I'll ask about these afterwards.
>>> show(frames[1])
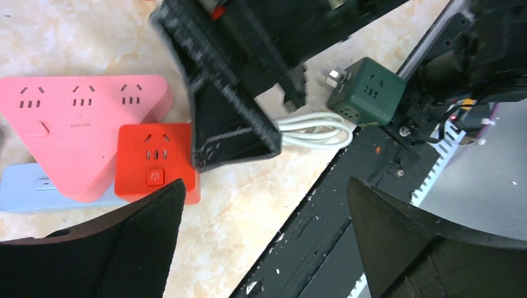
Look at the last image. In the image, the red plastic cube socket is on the left.
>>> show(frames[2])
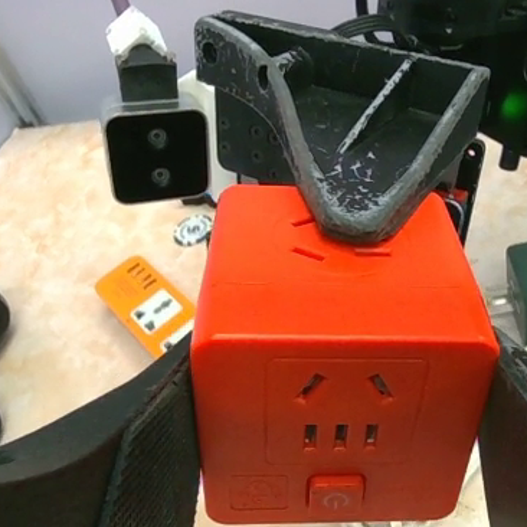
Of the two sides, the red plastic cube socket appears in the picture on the right.
